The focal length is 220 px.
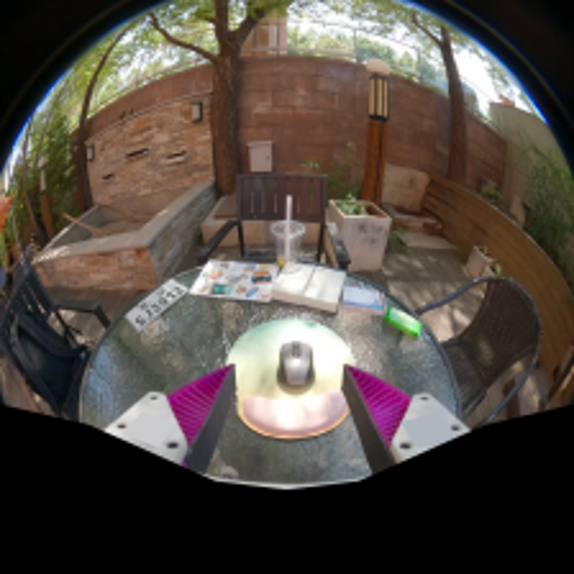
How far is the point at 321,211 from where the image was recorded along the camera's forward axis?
118.3 centimetres

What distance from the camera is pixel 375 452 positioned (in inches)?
2.65

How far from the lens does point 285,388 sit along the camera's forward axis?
1.141 feet

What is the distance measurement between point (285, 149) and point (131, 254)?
8.266ft

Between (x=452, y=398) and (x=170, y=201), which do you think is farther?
(x=170, y=201)

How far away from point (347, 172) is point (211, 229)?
83.33 inches

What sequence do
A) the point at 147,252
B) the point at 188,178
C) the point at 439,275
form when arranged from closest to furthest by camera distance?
the point at 147,252 → the point at 439,275 → the point at 188,178

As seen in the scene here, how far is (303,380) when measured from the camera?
1.111ft

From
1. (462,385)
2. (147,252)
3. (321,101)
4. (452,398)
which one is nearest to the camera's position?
(452,398)

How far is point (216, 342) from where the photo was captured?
0.42 metres

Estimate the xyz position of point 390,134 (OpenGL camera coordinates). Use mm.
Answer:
(1561, 2288, -2518)

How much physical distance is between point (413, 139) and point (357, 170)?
1161mm

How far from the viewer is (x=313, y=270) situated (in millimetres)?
578

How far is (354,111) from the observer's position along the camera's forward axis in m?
2.38

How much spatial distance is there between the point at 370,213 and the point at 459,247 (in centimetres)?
159.5

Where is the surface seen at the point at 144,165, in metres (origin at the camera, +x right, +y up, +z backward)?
(-2.224, 1.888, -2.567)

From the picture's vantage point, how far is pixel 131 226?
9.038ft

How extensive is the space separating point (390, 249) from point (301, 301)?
2109mm

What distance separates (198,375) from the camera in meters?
0.36

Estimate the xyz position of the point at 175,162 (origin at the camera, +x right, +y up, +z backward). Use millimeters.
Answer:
(-1650, 1824, -2635)

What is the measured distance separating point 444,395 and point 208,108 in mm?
3494

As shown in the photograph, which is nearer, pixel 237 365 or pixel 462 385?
pixel 237 365
